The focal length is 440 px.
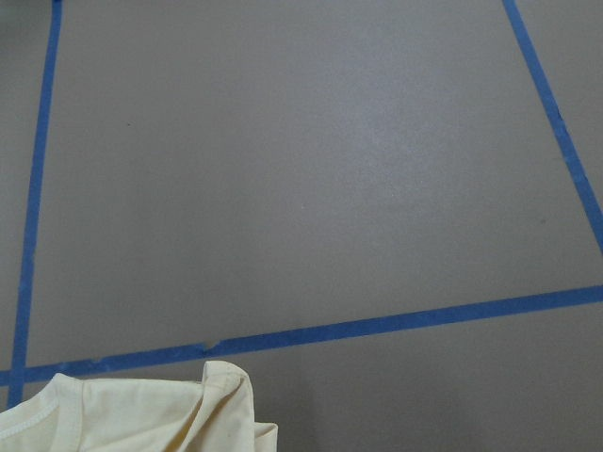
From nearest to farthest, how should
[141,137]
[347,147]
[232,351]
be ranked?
[232,351], [347,147], [141,137]

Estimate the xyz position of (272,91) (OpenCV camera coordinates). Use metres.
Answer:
(-0.024, -0.108, 0.352)

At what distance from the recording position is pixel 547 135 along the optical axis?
314mm

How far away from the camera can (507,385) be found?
0.26m

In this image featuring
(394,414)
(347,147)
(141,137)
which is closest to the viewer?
(394,414)

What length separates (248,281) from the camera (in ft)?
0.97

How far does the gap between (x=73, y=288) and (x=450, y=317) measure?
10.13 inches

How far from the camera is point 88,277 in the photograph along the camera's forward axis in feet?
1.01

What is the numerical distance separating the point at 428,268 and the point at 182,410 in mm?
178

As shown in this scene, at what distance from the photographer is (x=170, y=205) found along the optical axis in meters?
0.32

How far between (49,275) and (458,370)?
285 millimetres

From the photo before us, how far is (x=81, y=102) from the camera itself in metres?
0.37

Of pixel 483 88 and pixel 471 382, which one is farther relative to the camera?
pixel 483 88

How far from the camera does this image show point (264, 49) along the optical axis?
369mm

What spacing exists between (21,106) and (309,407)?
0.34m

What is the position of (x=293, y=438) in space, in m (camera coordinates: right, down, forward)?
(-0.005, 0.127, 0.259)

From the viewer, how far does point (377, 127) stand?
0.33 m

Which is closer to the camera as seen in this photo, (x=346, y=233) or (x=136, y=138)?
(x=346, y=233)

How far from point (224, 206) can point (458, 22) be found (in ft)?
0.81

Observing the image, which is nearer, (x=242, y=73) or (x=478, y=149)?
(x=478, y=149)

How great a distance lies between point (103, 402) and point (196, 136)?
199 mm

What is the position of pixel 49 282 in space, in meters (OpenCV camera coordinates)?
(-0.181, 0.042, 0.311)

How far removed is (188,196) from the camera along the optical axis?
325mm
